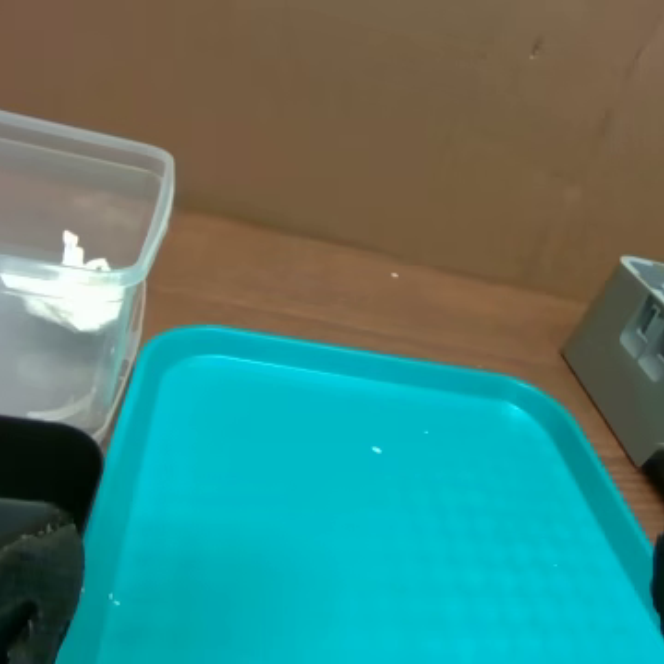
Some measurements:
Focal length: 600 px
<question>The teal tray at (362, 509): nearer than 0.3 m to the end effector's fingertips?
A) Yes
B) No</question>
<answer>A</answer>
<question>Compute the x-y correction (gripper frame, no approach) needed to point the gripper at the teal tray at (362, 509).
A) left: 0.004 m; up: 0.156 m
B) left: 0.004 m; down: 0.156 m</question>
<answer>B</answer>
